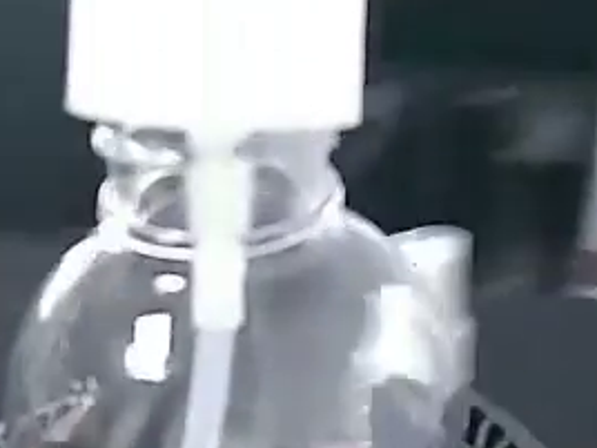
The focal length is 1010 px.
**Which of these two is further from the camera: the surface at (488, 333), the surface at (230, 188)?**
surface at (488, 333)

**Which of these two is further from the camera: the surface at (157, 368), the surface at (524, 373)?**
surface at (524, 373)

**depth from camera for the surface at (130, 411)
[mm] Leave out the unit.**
92

